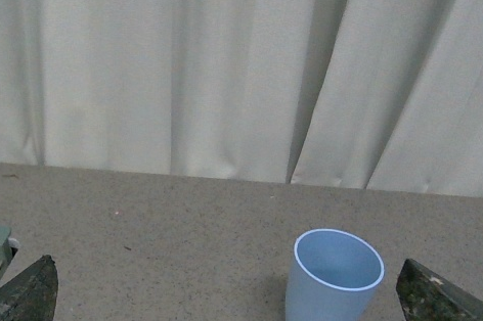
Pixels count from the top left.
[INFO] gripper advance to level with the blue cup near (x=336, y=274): 243 millimetres
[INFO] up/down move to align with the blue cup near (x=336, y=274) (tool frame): down: 208 millimetres
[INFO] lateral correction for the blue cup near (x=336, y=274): right
